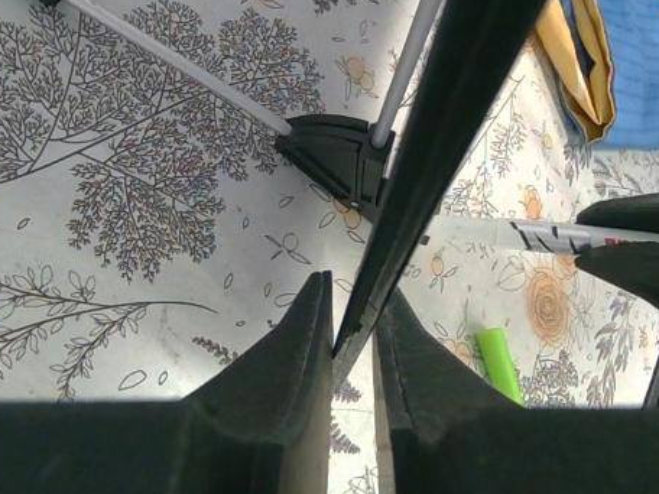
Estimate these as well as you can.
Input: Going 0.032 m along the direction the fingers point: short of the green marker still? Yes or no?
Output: Yes.
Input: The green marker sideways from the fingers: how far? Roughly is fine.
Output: Right 0.06 m.
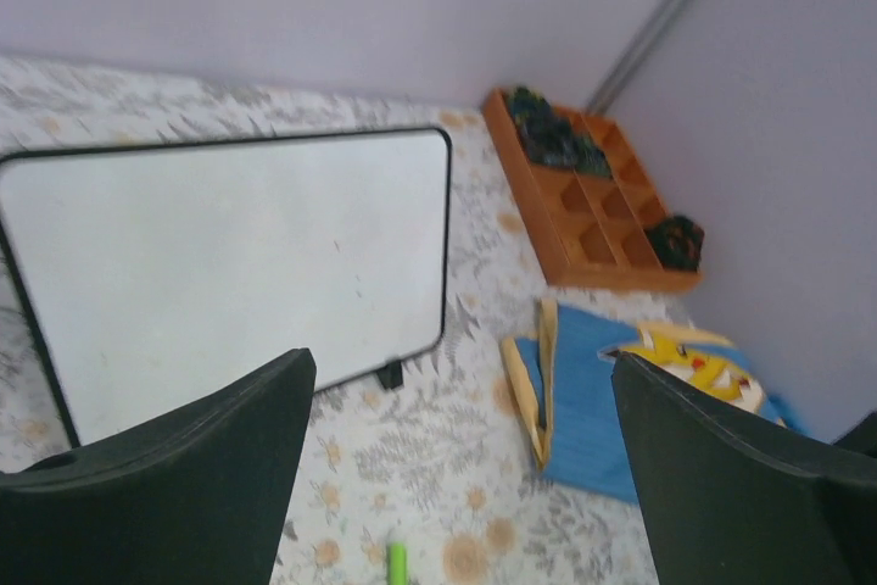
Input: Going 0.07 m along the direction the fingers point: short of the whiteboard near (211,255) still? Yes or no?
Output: Yes.
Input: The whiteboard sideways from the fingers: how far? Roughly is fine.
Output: Left 0.17 m.
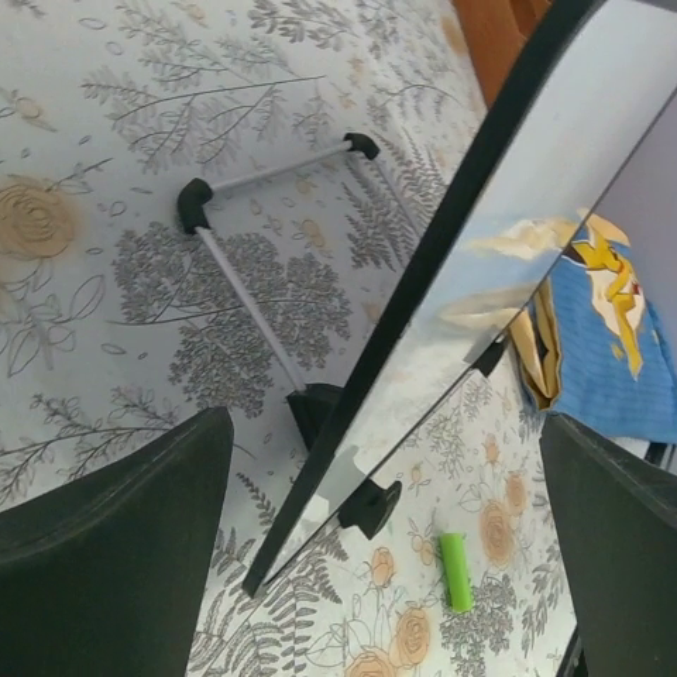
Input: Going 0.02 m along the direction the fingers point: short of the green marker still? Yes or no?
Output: Yes.
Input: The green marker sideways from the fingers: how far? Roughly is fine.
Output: Right 0.03 m.
